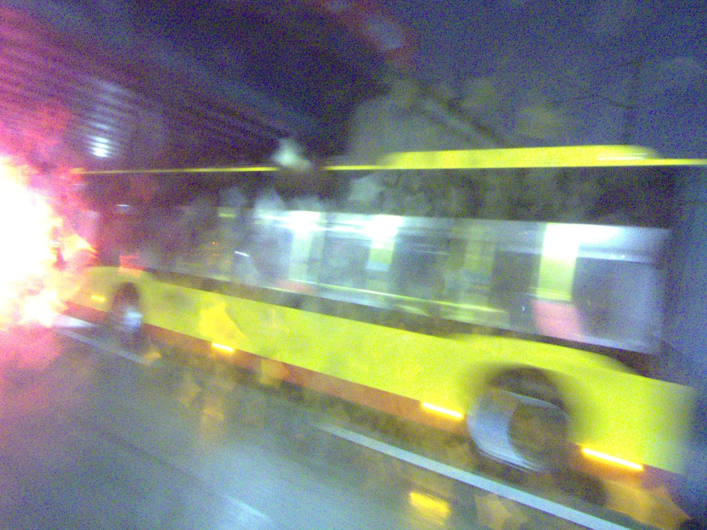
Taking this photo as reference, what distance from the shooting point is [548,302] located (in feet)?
12.9

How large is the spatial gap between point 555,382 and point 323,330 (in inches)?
92.9

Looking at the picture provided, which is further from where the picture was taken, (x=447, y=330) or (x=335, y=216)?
(x=335, y=216)

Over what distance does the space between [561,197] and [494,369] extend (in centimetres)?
157

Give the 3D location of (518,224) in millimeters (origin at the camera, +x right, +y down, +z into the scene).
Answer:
(1530, -364, 4156)

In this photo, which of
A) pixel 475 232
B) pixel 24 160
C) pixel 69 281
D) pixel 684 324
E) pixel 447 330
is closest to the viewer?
pixel 684 324

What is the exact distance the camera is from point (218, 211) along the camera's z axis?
5963 mm

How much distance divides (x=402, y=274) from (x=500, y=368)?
132 inches

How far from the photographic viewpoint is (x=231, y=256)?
9.14 meters

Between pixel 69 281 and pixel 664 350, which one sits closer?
pixel 664 350

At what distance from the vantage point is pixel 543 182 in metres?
4.00

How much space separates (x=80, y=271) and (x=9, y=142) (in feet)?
50.9

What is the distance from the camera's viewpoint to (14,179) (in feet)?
93.5

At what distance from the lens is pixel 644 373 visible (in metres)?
3.51

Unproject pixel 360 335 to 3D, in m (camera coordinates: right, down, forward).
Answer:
(0.07, 0.74, 4.71)

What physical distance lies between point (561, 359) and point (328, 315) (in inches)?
91.7

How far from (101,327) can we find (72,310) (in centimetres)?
94

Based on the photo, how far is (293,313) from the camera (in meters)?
5.16

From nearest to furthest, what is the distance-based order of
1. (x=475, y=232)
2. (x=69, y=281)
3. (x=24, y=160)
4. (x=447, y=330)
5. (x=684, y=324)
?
(x=684, y=324), (x=447, y=330), (x=475, y=232), (x=69, y=281), (x=24, y=160)

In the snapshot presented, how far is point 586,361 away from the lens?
370 centimetres

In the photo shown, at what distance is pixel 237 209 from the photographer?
583cm

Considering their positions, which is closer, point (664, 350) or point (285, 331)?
point (664, 350)

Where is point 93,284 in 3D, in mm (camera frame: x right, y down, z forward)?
(-4441, 318, 7210)
